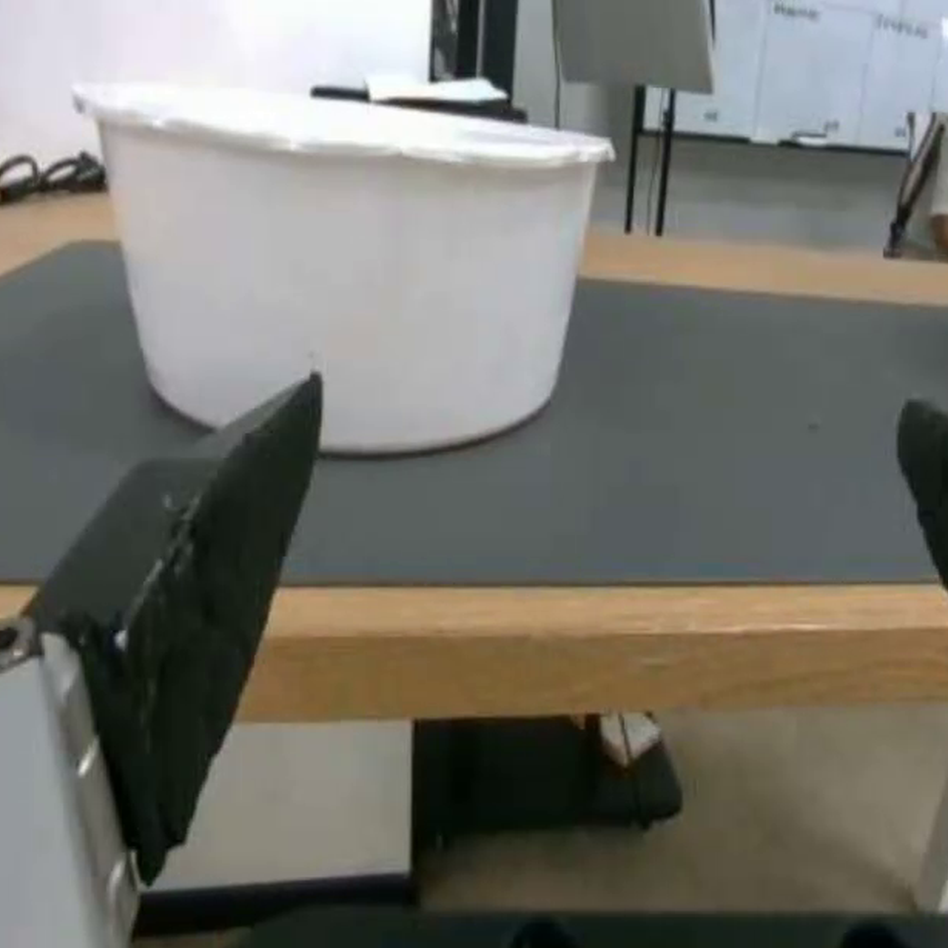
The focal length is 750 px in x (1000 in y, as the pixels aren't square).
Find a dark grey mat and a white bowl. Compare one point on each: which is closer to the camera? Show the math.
Dark grey mat: at (737, 421), depth ≈ 38.1 cm
White bowl: at (349, 273), depth ≈ 26.1 cm
Comparison: 26.1 < 38.1
Closer: white bowl
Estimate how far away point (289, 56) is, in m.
0.771
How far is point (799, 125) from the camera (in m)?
2.868
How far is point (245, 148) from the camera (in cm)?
24.3
